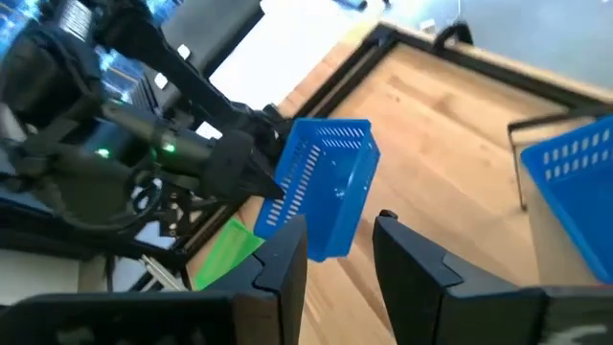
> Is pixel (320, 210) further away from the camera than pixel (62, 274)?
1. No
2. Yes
1. No
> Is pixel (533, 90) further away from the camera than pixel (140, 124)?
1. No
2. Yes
2. Yes
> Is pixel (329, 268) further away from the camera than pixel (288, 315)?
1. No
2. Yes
2. Yes
